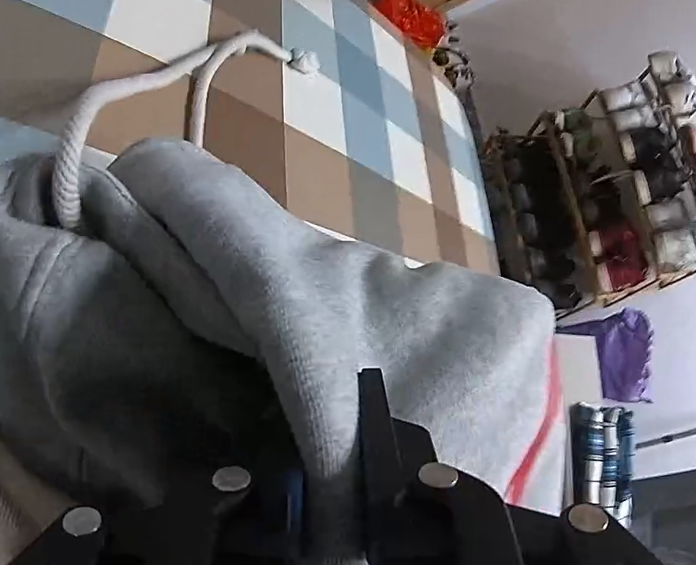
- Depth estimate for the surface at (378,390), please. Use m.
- Roughly 0.105 m
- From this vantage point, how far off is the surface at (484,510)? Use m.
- Roughly 0.070 m
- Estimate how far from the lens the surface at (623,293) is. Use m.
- Roughly 1.290 m
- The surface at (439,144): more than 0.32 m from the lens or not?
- Yes
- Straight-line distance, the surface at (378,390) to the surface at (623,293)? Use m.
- Roughly 1.438 m
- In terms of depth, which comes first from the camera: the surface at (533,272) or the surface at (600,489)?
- The surface at (600,489)
